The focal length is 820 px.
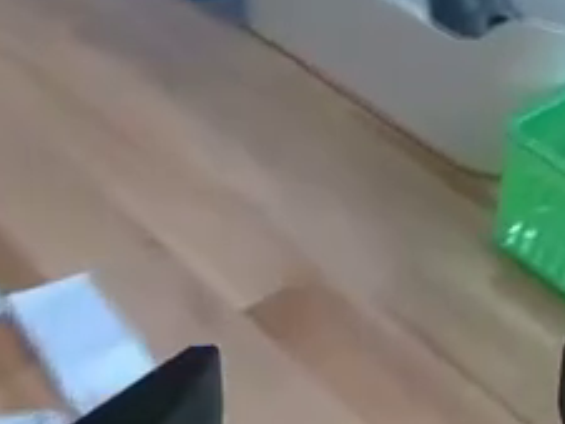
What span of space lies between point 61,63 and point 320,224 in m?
0.148

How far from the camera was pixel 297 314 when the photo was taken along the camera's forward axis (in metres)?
0.289

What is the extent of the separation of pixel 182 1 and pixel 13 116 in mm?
152

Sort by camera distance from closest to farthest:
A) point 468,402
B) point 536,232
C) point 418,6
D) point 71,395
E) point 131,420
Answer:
point 131,420 < point 71,395 < point 468,402 < point 536,232 < point 418,6

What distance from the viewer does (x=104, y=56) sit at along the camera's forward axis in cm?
39.8

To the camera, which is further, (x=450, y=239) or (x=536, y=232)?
(x=450, y=239)

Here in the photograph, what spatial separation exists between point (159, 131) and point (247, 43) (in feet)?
0.338

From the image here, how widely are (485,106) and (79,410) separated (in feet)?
0.716

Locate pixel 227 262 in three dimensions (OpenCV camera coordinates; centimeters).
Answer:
(-2.0, 1.9, 30.2)

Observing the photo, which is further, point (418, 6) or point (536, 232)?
point (418, 6)

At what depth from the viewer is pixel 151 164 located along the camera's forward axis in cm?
34.0

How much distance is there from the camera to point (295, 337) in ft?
0.917

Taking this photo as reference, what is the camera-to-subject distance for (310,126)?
1.272 feet

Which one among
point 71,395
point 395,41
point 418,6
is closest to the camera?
point 71,395

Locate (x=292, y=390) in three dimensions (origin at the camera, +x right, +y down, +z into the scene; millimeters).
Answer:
(4, 57, 261)

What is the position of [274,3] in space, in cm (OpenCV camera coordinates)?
(-0.3, -10.7, 42.3)

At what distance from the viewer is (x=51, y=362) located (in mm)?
248

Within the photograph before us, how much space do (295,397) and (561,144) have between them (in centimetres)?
18.0

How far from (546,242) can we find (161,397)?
257 mm

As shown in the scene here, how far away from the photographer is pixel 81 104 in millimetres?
362

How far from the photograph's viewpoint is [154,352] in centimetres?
26.2

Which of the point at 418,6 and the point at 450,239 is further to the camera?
the point at 418,6

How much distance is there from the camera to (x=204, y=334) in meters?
0.272
